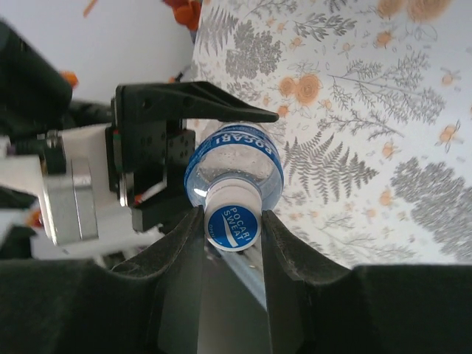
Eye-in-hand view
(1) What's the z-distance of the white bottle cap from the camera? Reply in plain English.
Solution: The estimated depth of the white bottle cap from the camera is 13.5 cm.
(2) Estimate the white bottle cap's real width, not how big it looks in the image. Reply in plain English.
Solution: A grasp on the white bottle cap requires a jaw opening of about 2.6 cm.
